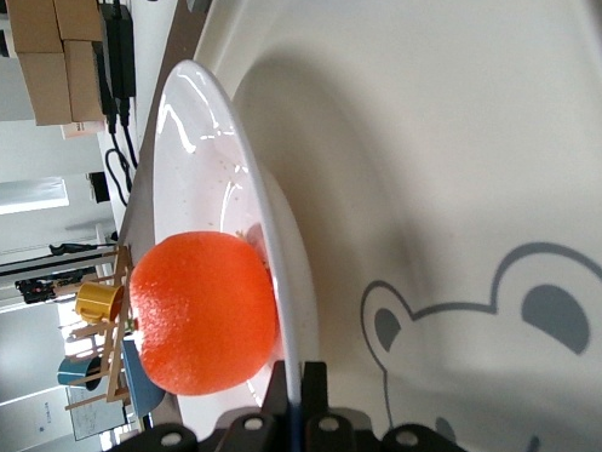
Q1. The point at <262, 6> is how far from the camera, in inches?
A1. 8.4 in

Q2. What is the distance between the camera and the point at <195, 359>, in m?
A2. 0.185 m

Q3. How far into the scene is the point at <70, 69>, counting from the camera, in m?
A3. 0.844 m

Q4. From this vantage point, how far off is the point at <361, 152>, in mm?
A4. 163 mm

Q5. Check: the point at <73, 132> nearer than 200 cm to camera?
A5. yes

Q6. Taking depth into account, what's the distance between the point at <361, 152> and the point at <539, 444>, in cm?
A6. 10.2 cm

